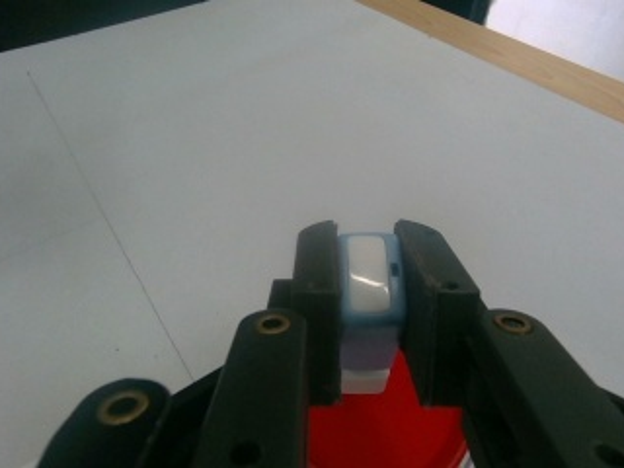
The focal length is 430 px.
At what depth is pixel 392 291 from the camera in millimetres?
87

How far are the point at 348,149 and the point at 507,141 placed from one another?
0.328ft

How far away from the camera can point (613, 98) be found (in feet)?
1.059

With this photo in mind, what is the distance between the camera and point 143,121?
28.7 cm

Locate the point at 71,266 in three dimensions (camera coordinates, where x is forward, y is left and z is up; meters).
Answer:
(0.206, 0.115, -0.015)

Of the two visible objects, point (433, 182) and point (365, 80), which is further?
point (365, 80)

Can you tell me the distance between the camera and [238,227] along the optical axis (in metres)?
0.219

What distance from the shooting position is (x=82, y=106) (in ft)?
0.993

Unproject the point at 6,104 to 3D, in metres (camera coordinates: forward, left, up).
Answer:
(0.307, 0.216, 0.092)

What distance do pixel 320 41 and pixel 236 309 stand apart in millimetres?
264

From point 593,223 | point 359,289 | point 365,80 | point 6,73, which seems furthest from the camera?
point 6,73

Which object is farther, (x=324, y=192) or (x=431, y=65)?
(x=431, y=65)

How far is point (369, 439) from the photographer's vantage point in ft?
0.444

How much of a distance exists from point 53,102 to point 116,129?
2.57 inches

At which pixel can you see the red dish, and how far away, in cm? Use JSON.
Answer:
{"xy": [375, 429], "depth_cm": 13.7}

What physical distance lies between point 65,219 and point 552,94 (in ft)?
1.054

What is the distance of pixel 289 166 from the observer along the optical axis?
0.818 feet

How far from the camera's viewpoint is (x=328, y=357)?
0.256ft
